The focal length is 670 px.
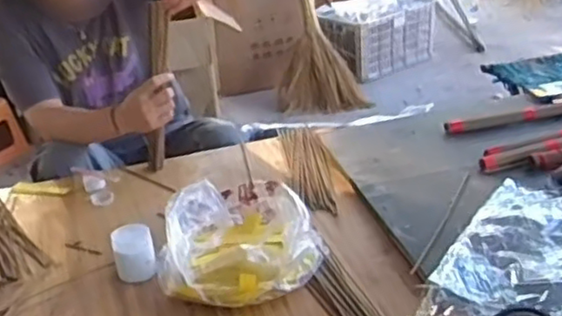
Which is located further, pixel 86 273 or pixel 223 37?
pixel 223 37

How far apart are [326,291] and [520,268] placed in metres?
0.250

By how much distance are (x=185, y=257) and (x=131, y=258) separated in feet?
0.299

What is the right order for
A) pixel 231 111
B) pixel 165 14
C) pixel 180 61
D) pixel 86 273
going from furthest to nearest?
pixel 231 111, pixel 180 61, pixel 165 14, pixel 86 273

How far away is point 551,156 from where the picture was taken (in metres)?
1.099

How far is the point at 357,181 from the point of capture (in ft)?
3.620

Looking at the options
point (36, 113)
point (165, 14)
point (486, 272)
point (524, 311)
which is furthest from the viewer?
point (36, 113)

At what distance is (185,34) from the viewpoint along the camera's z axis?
2048mm

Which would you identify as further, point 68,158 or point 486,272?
point 68,158

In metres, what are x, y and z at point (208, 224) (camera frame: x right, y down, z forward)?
(-0.106, 0.097, 0.977)

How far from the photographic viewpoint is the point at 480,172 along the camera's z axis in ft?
3.595

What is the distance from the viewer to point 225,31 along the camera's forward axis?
2.626 metres

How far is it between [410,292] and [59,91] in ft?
2.790

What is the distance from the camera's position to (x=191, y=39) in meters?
2.057

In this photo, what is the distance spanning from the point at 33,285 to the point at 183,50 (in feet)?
4.069

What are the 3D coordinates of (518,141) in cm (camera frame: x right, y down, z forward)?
(40.3, -2.8, 114.1)

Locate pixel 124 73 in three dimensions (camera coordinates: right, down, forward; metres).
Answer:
(-0.325, -0.174, 1.416)

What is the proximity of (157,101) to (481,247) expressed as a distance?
59.4 centimetres

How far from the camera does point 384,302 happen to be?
84.4 cm

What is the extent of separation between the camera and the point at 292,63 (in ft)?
8.216

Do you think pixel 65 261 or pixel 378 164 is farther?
pixel 378 164

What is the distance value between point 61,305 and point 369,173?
529 millimetres

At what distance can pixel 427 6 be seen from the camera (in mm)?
2750
